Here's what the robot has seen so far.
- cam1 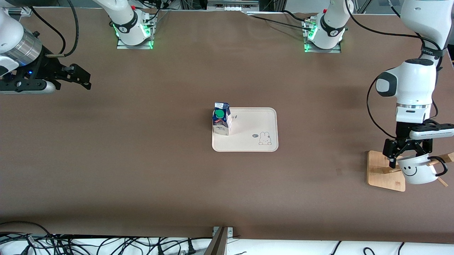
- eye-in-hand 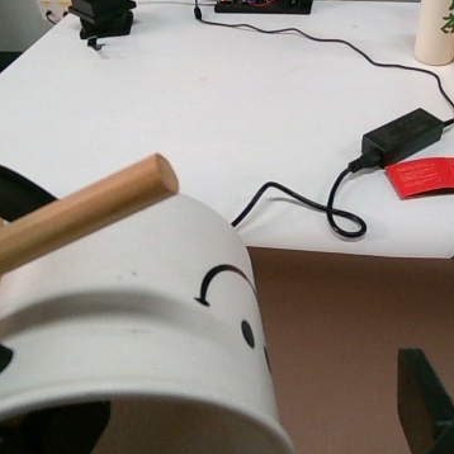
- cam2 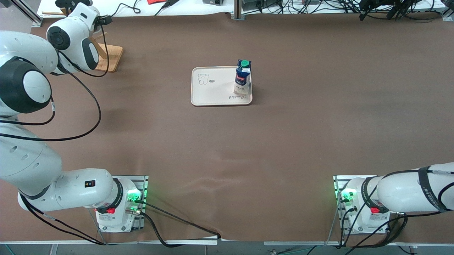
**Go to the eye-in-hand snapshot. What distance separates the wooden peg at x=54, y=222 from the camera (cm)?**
10.5cm.

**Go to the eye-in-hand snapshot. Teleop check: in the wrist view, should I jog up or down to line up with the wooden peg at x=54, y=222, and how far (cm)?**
Up 5.7cm.

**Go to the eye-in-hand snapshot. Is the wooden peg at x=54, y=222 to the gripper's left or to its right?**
Left.

